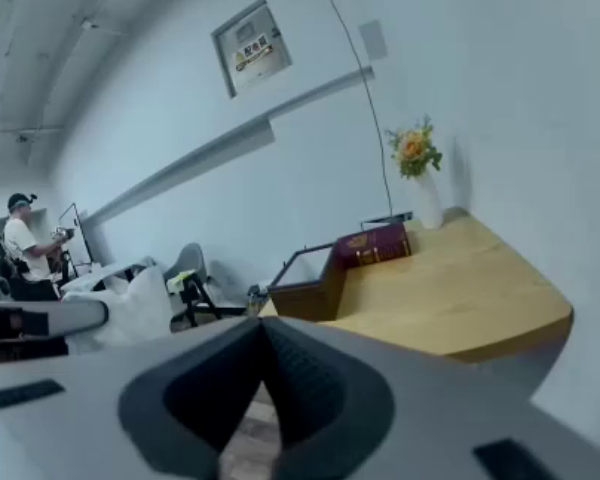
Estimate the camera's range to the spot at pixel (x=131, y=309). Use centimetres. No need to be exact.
17 centimetres
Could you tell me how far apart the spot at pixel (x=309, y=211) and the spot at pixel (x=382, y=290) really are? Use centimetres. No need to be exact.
94 centimetres
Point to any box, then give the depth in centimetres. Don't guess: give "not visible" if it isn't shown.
(x=302, y=284), 45 centimetres
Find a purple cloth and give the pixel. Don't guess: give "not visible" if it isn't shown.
not visible
